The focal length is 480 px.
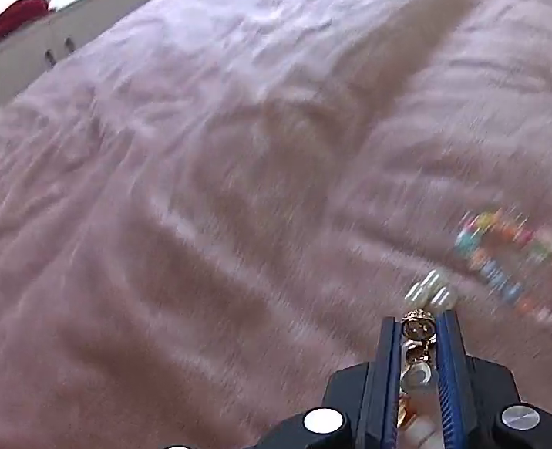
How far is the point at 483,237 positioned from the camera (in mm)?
254

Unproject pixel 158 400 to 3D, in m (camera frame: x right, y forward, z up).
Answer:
(-0.062, 0.220, -0.085)

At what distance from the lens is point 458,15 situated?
54.2 centimetres

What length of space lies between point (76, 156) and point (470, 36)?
47.7cm

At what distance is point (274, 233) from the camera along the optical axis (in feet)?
0.968

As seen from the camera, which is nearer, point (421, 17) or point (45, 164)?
point (421, 17)

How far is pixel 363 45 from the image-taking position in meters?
0.439

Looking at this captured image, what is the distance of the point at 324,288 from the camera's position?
0.261 metres

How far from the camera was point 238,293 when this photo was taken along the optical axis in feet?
0.865

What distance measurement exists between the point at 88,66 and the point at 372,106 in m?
0.631

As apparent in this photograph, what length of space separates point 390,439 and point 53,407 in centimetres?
21.4

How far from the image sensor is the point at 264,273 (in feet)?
0.898

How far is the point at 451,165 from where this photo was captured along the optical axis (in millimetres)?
304

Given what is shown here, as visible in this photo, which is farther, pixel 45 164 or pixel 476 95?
pixel 45 164

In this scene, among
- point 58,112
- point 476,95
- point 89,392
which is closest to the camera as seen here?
point 89,392

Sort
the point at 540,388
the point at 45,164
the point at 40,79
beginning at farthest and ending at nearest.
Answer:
1. the point at 40,79
2. the point at 45,164
3. the point at 540,388

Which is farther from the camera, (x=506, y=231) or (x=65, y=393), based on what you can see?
(x=506, y=231)

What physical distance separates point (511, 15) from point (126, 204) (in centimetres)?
49.6

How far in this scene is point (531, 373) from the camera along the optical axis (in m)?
0.197

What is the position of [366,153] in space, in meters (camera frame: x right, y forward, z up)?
(0.066, 0.344, 0.053)

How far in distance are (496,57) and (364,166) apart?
0.692 feet

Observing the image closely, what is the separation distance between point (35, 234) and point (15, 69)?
1.120m

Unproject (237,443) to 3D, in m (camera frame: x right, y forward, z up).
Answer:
(-0.022, 0.200, -0.098)
